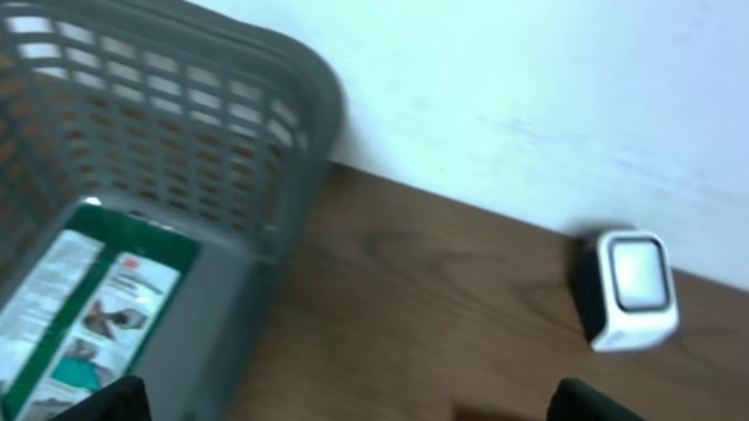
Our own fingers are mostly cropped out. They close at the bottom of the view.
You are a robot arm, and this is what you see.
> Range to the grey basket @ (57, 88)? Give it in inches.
Approx. 16.9in
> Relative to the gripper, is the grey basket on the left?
Yes
